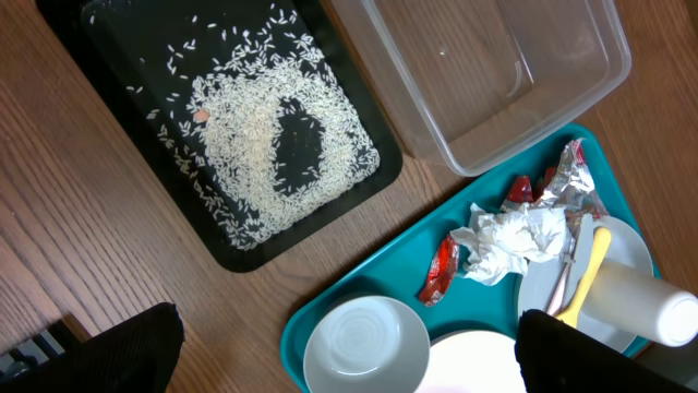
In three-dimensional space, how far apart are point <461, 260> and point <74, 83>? It's about 39.3 cm.
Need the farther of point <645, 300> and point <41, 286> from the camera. Point <645, 300> is further away.
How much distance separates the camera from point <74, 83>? Close to 29.5 cm.
